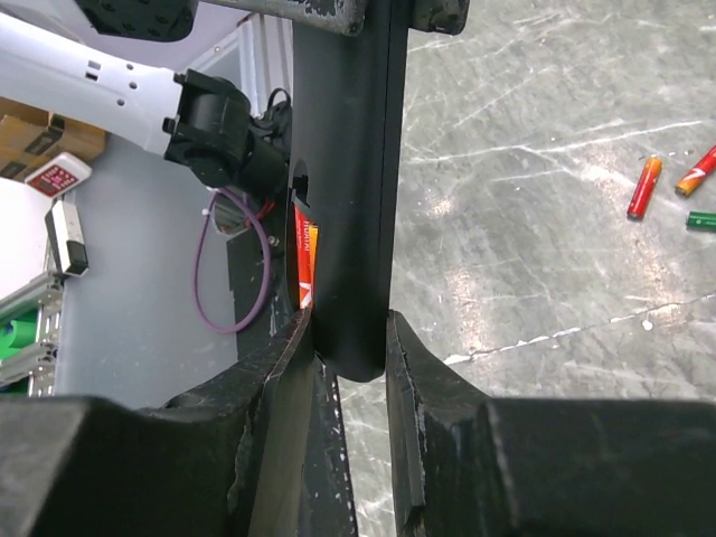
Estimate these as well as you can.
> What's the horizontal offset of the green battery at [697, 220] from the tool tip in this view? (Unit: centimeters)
right 22.8 cm
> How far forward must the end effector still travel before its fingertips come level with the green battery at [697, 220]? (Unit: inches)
5.2 in
